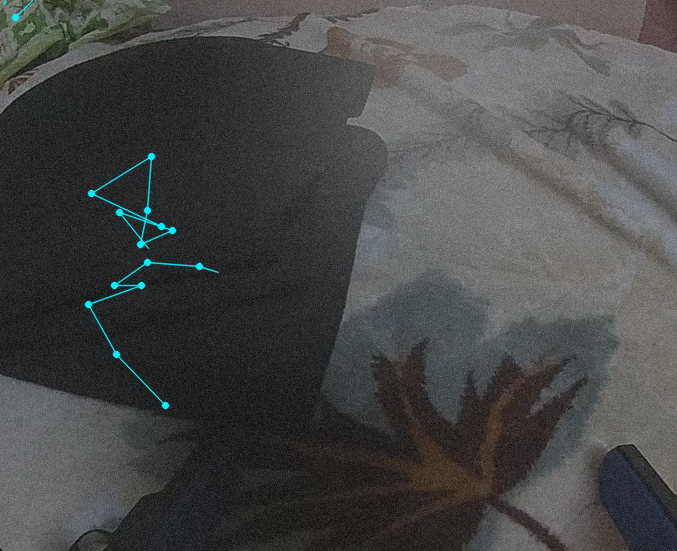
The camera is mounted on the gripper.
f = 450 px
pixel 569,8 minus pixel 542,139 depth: 188 millimetres
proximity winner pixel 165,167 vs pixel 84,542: Pixel 84,542
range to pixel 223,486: 98 millimetres
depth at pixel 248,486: 105 millimetres
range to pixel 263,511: 100 millimetres
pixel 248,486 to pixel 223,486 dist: 8 millimetres
